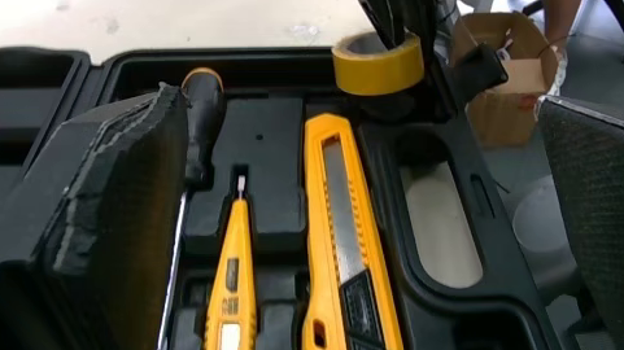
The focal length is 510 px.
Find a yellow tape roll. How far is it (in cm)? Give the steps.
Location: (370, 69)
Edges: (335, 69), (422, 58)
Size in the image = sqrt((422 - 335)**2 + (69 - 58)**2) = 88 px
Actual size ~ 4.3 cm
Depth = focal length * actual size / size in the image = 510 * 4.3 / 88 = 24.9 cm
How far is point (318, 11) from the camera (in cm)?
40.4
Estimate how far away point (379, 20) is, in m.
0.245
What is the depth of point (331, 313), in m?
0.184
